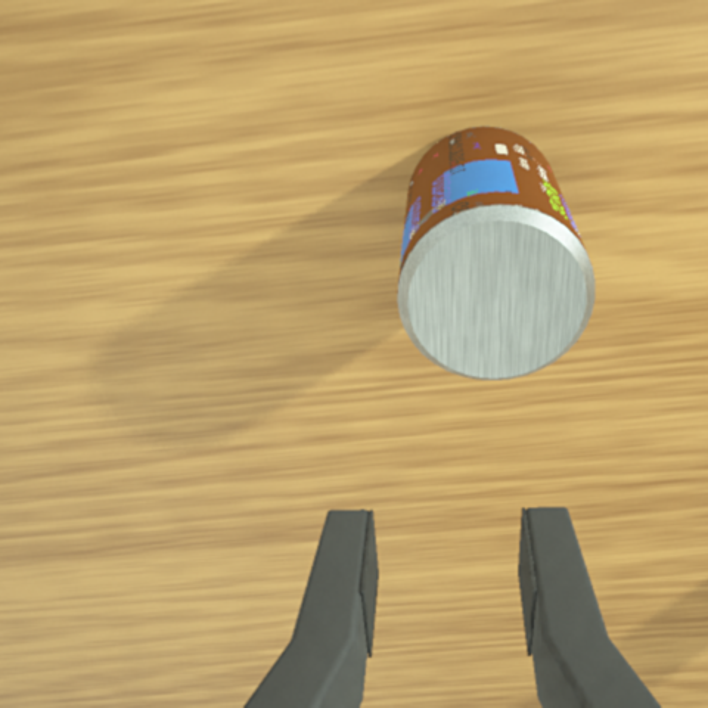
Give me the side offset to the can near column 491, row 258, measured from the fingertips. right 17 mm
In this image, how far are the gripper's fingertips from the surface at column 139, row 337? 325 mm
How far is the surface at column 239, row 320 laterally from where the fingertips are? left 111 mm
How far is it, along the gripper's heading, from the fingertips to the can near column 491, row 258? 144 mm
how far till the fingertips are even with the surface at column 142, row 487 254 mm
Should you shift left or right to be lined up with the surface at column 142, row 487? left
